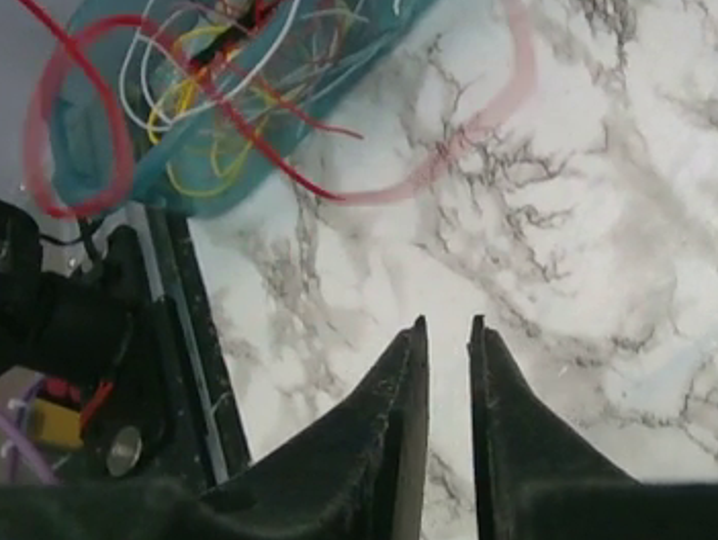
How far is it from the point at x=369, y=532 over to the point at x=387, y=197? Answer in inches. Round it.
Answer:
15
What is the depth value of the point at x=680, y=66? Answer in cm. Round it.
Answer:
36
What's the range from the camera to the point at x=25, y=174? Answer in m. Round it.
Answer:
0.80
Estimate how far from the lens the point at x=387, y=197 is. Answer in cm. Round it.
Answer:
46
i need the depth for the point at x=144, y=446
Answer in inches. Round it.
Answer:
20
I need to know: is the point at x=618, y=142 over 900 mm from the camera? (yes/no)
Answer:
No.
